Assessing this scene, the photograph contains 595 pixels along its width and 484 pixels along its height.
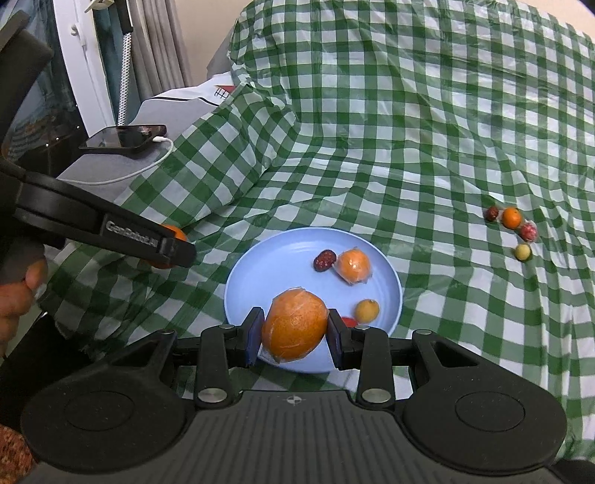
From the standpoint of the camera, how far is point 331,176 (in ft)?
1.66

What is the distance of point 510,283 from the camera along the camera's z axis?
0.968 ft

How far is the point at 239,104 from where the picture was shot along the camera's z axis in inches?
17.92

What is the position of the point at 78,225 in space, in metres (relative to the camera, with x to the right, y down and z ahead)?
(-0.082, -0.009, 0.082)

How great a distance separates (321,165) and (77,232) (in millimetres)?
499

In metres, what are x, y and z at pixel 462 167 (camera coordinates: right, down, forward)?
(0.331, -0.161, 0.462)

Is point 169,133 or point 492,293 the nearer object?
point 492,293

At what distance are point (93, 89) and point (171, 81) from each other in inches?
13.06

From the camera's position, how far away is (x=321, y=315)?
127 millimetres

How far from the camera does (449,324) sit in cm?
27.2

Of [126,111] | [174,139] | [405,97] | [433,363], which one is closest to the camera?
[433,363]

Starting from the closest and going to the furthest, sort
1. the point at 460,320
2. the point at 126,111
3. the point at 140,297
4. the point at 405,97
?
the point at 460,320 → the point at 140,297 → the point at 405,97 → the point at 126,111

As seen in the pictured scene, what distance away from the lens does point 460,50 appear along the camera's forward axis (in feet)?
1.30

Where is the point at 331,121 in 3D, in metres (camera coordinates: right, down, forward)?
(0.080, -0.282, 0.566)

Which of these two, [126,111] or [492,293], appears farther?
[126,111]

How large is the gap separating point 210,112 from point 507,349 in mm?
575

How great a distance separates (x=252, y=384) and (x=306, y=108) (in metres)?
0.56

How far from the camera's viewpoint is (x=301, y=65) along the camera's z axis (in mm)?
532

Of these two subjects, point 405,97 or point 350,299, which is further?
point 405,97

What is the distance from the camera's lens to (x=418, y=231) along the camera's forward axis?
0.39m

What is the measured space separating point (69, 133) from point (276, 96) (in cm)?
96.7

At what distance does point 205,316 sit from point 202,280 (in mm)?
57

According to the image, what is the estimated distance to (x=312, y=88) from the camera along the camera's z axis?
21.61 inches
